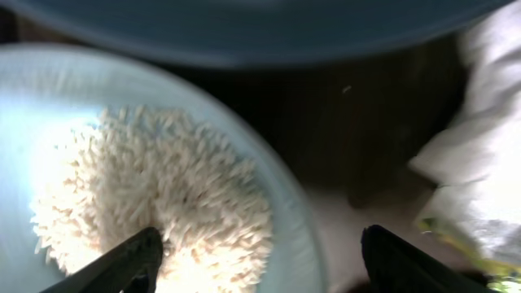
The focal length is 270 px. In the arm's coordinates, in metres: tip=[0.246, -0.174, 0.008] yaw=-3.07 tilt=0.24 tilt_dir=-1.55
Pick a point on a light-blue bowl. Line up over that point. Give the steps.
Light-blue bowl: at (63, 80)
Spot straight below the gripper: (260, 238)
Error right in the picture ≈ -0.064 m
Error up in the picture ≈ 0.055 m
Picture right, in the arm's axes = (cos(yaw), sin(yaw)) = (cos(-3.07), sin(-3.07)) = (-0.997, -0.072)
Picture up, in the arm's axes = (-sin(yaw), cos(yaw)) = (0.072, -0.997)
Move = error right * picture right + error up * picture up = -0.064 * (-0.997, -0.072) + 0.055 * (0.072, -0.997) = (0.068, -0.050) m
Goal = tip + move = (0.246, -0.174) + (0.068, -0.050) = (0.314, -0.224) m
Length of the move = sqrt(0.068^2 + (-0.050)^2) = 0.084 m
Lined up before the move (within 0.02 m)? 0.084 >= 0.02, so no
